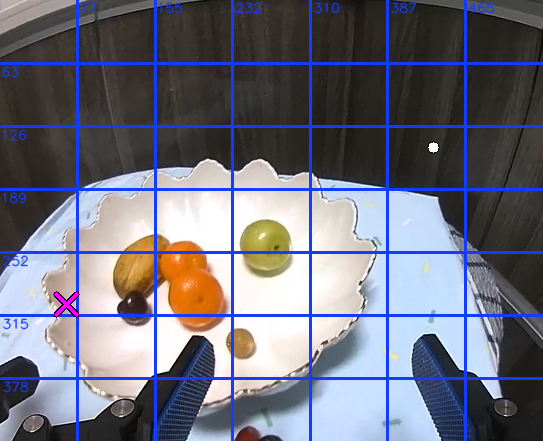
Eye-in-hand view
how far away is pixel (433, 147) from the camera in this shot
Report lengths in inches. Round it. 17 inches.
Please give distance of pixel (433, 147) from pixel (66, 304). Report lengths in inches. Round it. 19 inches.
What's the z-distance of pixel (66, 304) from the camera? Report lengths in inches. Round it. 10 inches.
